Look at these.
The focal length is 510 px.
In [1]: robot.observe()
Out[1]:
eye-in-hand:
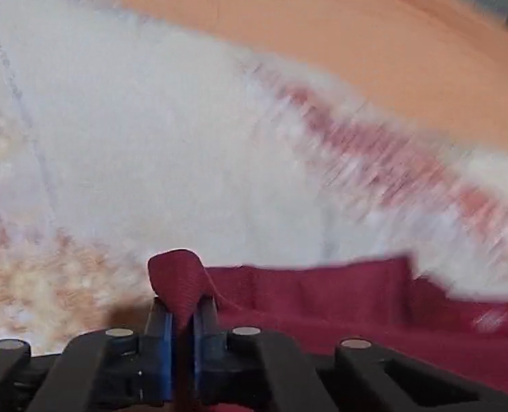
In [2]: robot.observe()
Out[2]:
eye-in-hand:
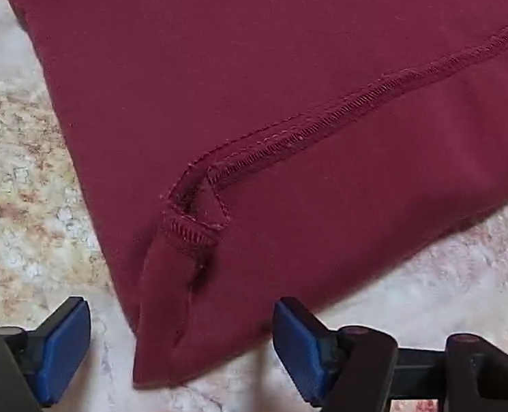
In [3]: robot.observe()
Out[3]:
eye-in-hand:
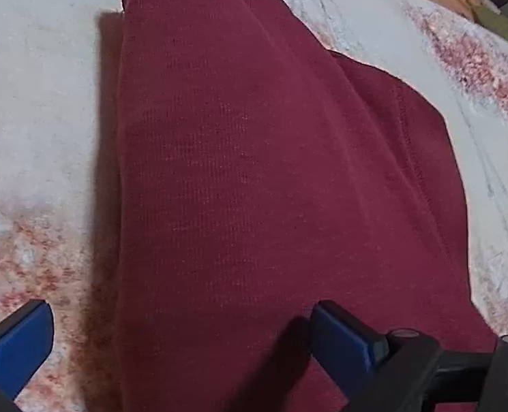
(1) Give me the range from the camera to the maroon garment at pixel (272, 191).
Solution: 0.169 m
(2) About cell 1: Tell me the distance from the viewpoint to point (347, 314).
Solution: 0.216 m
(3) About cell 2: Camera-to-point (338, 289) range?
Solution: 0.194 m
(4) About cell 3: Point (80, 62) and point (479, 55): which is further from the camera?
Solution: Point (479, 55)
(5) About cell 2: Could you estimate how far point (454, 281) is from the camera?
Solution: 0.204 m
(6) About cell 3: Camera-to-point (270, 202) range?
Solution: 0.166 m
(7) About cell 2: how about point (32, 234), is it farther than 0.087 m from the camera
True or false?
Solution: True
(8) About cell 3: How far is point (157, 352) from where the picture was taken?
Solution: 0.145 m
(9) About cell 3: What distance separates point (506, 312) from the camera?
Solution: 0.383 m
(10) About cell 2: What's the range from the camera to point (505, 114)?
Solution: 0.228 m
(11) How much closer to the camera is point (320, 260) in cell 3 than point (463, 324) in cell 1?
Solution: 0.098 m
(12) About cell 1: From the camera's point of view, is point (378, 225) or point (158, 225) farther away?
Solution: Point (378, 225)
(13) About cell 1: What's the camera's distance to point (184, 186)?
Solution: 0.220 m
